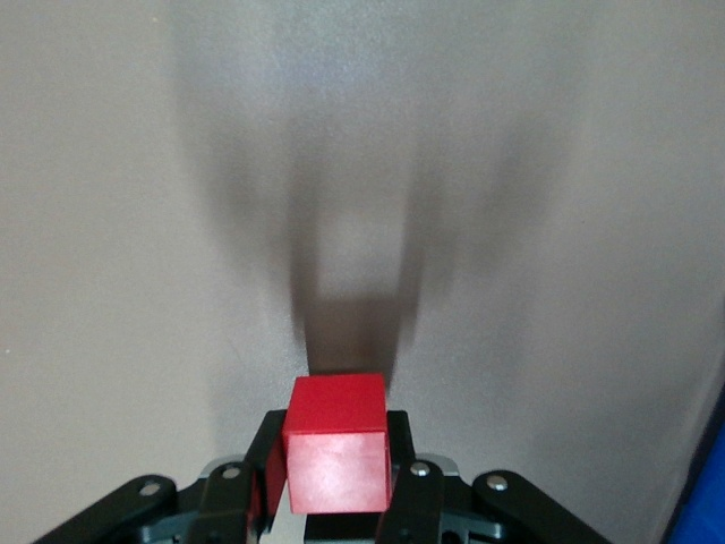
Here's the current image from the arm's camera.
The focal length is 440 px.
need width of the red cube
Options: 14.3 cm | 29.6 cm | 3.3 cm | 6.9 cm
3.3 cm
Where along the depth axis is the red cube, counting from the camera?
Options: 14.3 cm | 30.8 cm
14.3 cm
